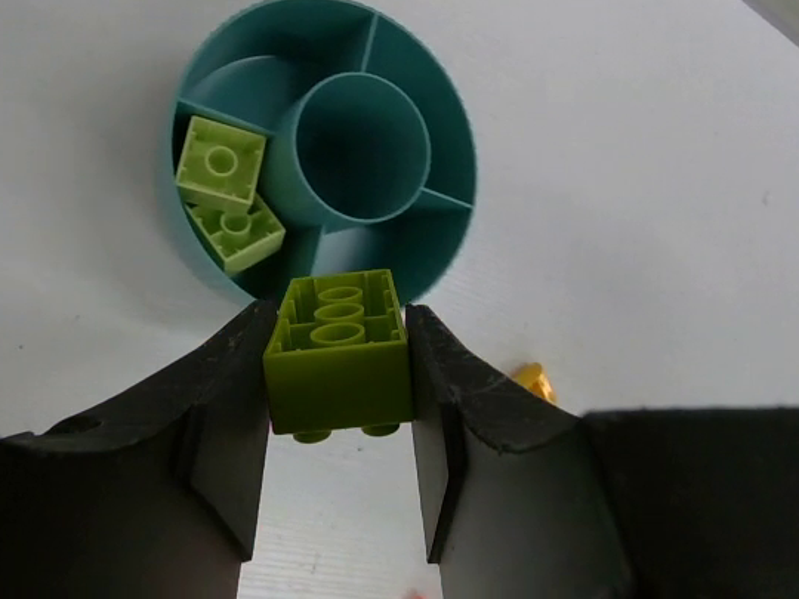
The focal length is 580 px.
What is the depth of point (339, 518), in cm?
34.8
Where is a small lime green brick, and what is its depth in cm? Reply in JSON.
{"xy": [336, 363], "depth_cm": 12.0}
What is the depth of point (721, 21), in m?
0.54
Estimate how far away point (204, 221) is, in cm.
25.8
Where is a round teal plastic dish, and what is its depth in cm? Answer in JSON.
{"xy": [369, 161], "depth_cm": 29.5}
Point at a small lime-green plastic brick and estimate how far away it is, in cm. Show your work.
Position in the image: (221, 156)
Endpoints: (209, 208), (230, 126)
Apparent size = √((230 - 209)² + (208 - 126)²) = 85 px
True size ≈ 3.5 cm
Depth = focal length · true size / apparent size = 580 · 3.5 / 85 = 23.9 cm
